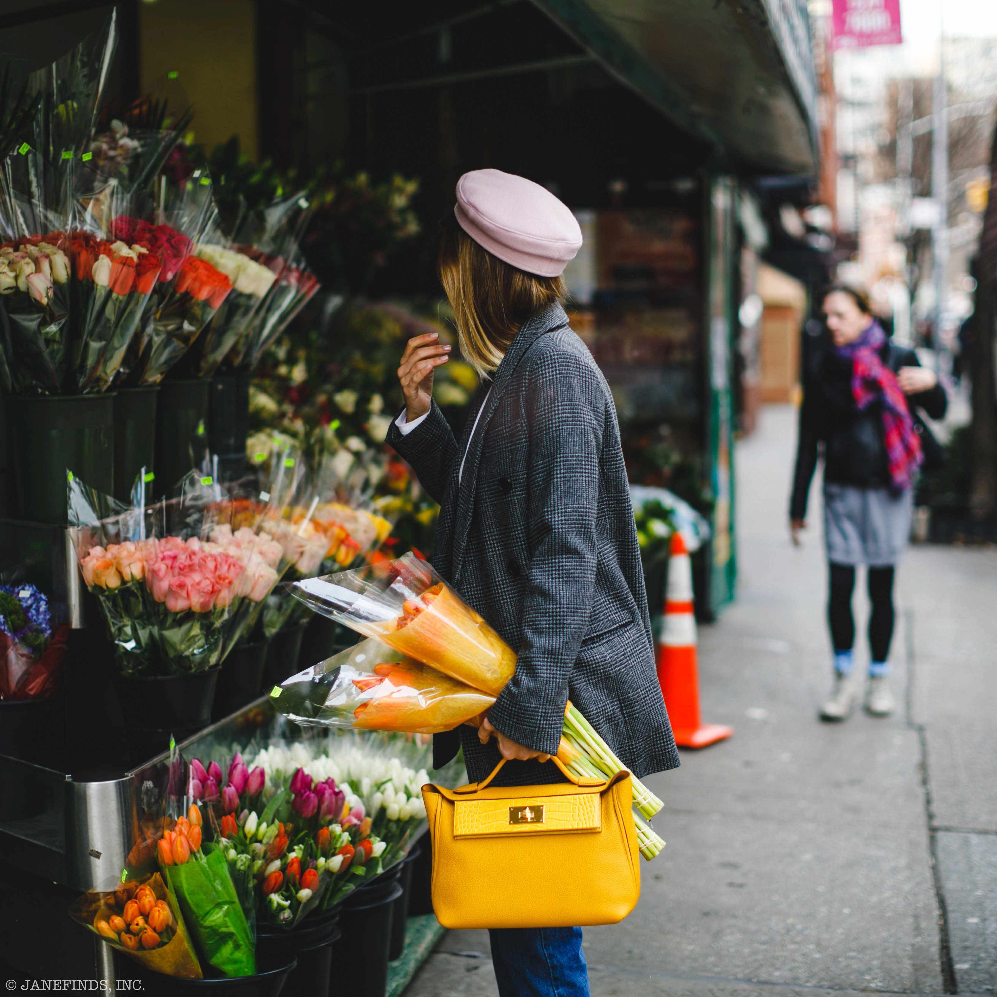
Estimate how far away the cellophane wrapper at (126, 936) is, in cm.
228.3
